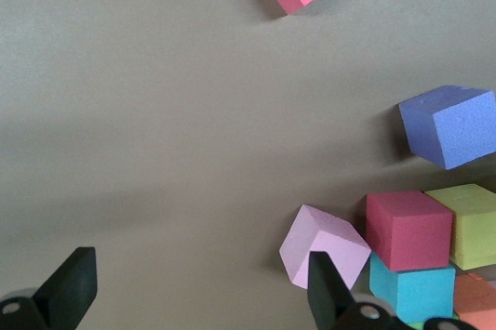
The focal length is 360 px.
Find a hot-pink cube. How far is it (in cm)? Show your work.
Position in the image: (409, 225)
Edge pixels: (408, 191), (408, 270)
Span in pixels = 270 - 191 = 79 px
Physical span ≈ 8.2 cm
Distance = focal length * physical span / span in pixels = 360 * 8.2 / 79 = 37.4 cm
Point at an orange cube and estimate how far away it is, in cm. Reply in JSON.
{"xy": [479, 305], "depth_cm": 38.6}
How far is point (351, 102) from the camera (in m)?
0.380
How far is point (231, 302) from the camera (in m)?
0.420
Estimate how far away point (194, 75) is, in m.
0.364
